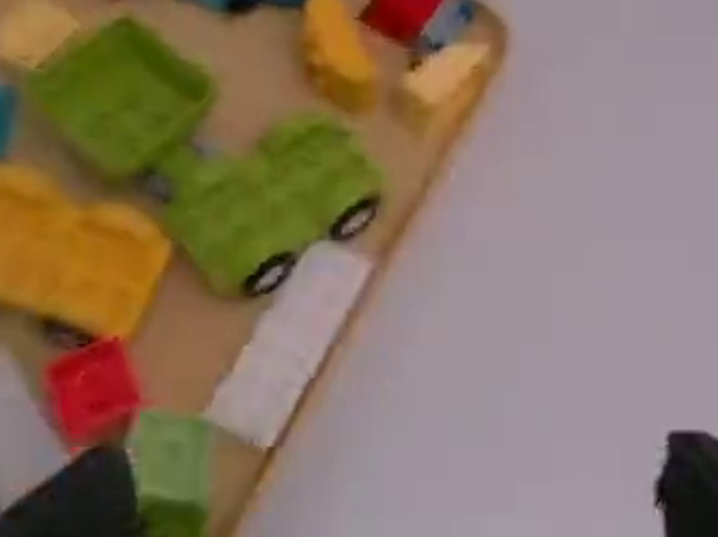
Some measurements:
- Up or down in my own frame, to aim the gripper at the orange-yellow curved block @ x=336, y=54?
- To aim directly at the orange-yellow curved block @ x=336, y=54, the end effector must shift, in its own frame, down.
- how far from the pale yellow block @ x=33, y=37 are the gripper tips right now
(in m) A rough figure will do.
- About 0.38 meters from the pale yellow block @ x=33, y=37.
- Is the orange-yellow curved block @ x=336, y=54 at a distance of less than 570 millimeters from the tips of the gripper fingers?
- yep
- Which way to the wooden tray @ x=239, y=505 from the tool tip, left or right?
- Looks like left.
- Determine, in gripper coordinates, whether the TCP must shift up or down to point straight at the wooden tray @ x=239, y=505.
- For pointing at the wooden tray @ x=239, y=505, the required vertical shift in the gripper frame is down.
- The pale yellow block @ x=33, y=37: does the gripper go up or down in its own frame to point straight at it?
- In the gripper's own frame, the vertical direction toward the pale yellow block @ x=33, y=37 is down.
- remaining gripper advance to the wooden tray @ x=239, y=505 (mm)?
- Roughly 172 millimeters ahead of the tips.
